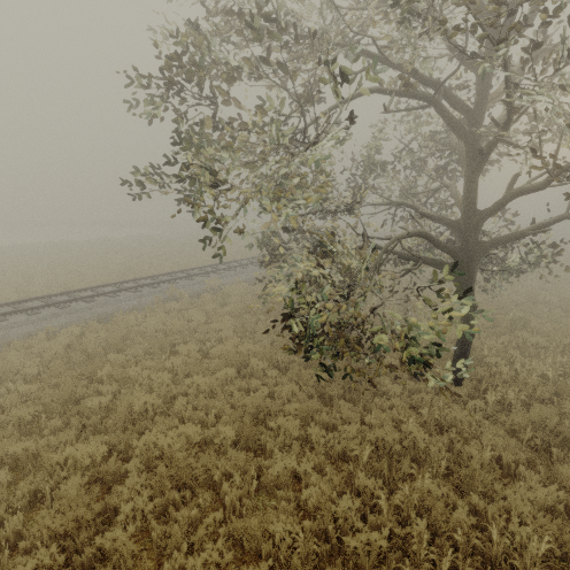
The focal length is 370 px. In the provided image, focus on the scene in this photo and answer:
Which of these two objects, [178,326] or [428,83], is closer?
[428,83]

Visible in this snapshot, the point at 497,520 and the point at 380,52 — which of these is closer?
the point at 497,520

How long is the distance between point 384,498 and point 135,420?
18.6 ft

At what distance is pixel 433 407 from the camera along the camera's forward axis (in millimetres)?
8223

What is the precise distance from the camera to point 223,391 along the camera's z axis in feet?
30.3

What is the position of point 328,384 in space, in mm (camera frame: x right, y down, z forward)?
(1139, 2601, 9859)

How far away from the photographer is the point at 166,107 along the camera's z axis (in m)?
7.17

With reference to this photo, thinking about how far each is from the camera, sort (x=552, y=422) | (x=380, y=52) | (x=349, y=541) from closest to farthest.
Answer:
(x=349, y=541) → (x=380, y=52) → (x=552, y=422)

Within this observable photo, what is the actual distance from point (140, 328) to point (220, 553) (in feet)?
32.1

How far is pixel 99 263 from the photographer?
25.5 meters

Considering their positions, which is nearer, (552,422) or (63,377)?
(552,422)

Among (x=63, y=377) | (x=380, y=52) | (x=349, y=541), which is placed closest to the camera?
(x=349, y=541)

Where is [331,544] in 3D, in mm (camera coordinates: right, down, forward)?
(689, 3815, 5650)

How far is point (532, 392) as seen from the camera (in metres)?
8.89

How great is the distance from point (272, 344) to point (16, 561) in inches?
342

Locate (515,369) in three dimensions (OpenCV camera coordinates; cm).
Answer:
(638, 231, 1026)

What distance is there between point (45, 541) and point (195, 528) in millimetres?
2054

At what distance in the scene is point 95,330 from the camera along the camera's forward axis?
13.8 meters

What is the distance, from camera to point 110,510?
615 centimetres

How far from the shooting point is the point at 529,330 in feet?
43.0

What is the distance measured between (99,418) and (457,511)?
737cm

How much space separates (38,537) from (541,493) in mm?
7630

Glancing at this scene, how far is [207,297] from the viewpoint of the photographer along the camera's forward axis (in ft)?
59.0
